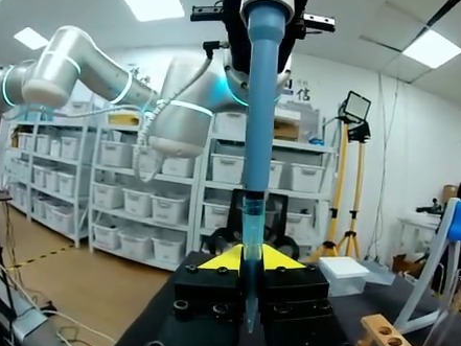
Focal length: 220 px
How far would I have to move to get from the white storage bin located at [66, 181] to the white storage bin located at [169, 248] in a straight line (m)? 1.435 m
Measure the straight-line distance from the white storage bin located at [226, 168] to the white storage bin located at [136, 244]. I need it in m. 1.104 m
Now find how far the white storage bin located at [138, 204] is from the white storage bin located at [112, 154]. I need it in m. 0.550 m
